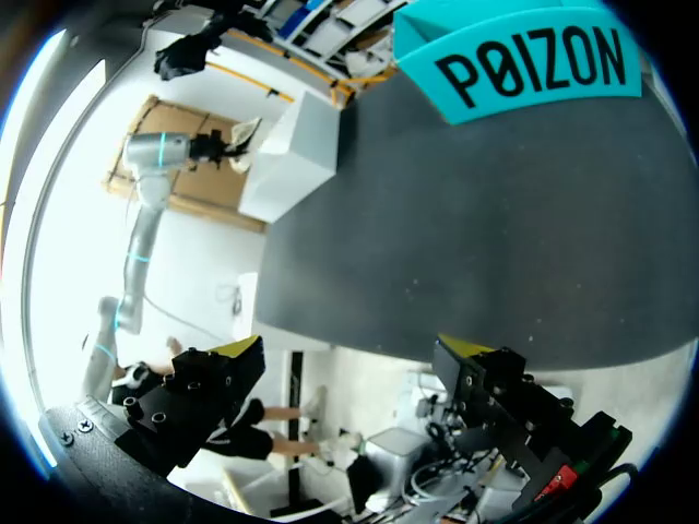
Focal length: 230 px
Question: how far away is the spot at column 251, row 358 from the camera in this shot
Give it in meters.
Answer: Around 0.092 m.

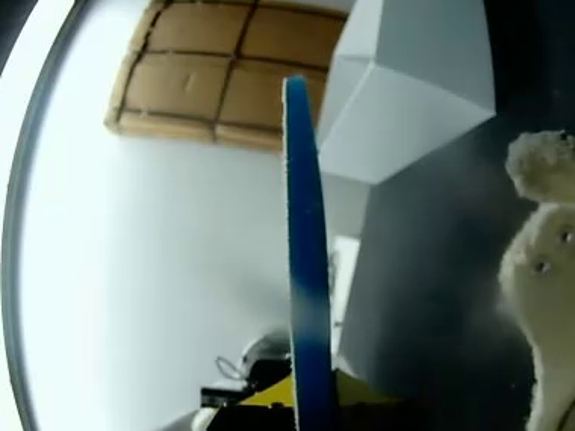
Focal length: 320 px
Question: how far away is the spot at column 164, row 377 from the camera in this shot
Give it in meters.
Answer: Around 1.460 m.

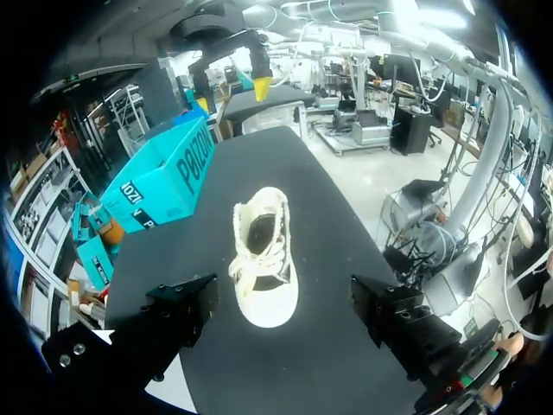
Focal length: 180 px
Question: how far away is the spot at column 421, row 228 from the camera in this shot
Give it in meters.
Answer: Around 0.795 m.

